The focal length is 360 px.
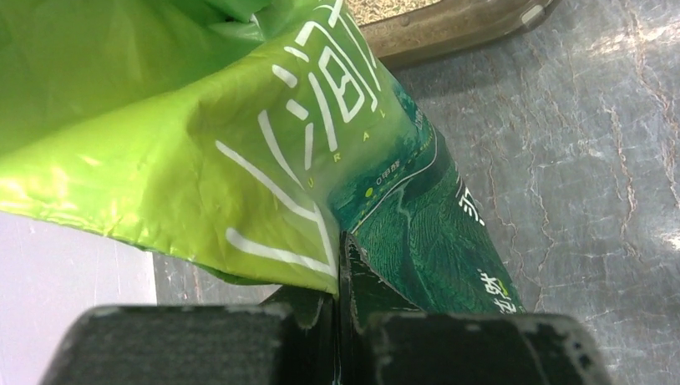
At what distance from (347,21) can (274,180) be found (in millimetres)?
95

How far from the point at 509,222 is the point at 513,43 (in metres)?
0.15

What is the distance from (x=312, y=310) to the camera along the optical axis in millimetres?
75

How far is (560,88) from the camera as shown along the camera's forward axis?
0.909 ft

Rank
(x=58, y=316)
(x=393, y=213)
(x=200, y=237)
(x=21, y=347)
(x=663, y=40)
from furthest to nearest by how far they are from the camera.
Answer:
(x=58, y=316)
(x=21, y=347)
(x=663, y=40)
(x=393, y=213)
(x=200, y=237)

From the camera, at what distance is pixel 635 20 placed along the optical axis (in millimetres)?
250

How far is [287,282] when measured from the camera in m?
0.08

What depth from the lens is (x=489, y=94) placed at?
305mm

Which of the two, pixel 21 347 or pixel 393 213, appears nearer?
pixel 393 213

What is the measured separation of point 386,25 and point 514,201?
176 mm

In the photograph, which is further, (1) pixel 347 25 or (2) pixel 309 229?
(1) pixel 347 25

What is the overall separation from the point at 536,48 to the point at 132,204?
0.32 metres

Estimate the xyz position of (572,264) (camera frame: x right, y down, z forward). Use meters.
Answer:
(0.184, 0.057, 0.282)

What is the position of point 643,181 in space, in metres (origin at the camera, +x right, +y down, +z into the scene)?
(0.218, -0.008, 0.254)

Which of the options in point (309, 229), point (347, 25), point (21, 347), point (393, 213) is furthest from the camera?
point (21, 347)

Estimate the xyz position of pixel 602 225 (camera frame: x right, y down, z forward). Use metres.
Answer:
(0.199, 0.025, 0.269)

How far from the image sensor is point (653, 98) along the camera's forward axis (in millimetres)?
247

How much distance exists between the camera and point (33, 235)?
49.4cm

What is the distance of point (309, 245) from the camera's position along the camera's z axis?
9.4cm

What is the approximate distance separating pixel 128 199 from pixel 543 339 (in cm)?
6.3

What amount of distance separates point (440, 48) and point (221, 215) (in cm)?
23.3

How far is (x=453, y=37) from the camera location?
0.810 feet
